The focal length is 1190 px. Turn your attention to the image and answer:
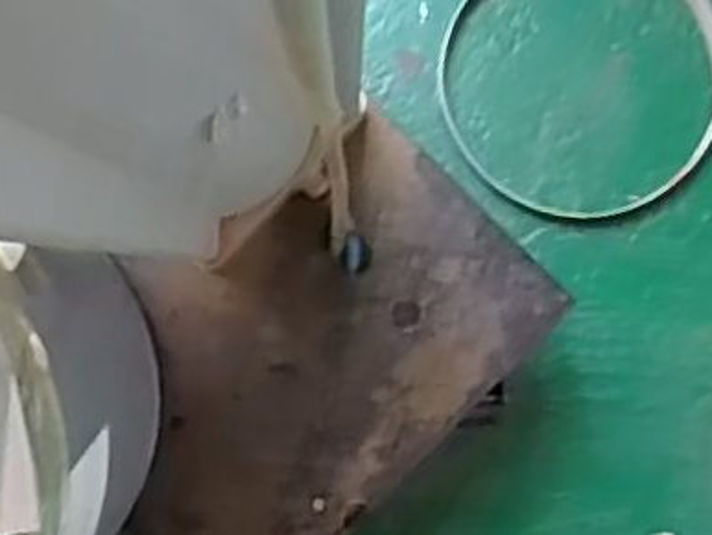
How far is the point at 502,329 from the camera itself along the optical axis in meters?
0.710

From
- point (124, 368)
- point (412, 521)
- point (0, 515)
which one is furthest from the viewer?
point (412, 521)

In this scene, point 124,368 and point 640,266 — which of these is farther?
point 640,266

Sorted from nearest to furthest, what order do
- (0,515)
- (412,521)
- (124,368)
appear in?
(0,515)
(124,368)
(412,521)

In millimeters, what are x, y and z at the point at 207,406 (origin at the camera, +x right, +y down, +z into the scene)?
(-89, 84, 710)

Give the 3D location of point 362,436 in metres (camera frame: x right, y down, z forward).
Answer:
(0.004, 0.101, 0.709)

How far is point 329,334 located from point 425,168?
114 mm

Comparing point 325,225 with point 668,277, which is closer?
point 325,225

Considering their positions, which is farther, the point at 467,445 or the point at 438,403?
the point at 467,445

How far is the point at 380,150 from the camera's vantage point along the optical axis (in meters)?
0.710

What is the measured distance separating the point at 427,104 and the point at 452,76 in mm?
28

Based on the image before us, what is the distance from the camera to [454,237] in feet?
2.345

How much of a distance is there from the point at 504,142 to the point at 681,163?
0.428ft

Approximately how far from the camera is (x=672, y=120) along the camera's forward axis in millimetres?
882

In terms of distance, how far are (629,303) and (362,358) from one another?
0.264m

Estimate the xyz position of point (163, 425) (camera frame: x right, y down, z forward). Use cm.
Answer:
(-11.5, 9.4, 70.6)

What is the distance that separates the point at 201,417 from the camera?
0.710 meters

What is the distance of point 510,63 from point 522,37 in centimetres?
2.1

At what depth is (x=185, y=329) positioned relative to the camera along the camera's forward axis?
707 millimetres

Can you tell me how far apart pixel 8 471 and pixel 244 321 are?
0.334m

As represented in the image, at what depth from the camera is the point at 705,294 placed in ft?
2.889

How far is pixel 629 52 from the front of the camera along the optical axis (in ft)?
2.915

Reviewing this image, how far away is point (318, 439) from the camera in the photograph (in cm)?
71.0
